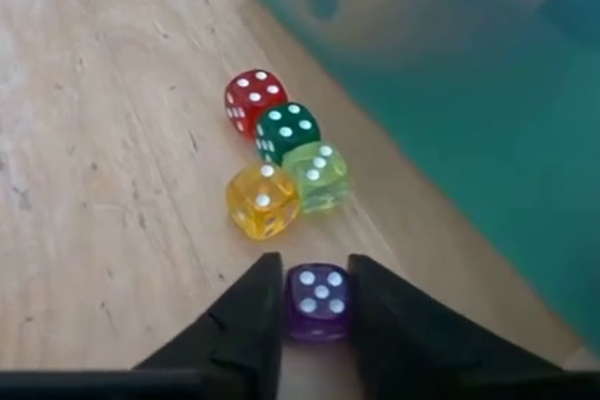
| the small green die at pixel x=285, y=126 grip opening | 1.7 cm |
| more distant of the small purple die at pixel x=317, y=291 / the dice at pixel x=254, y=92 | The dice |
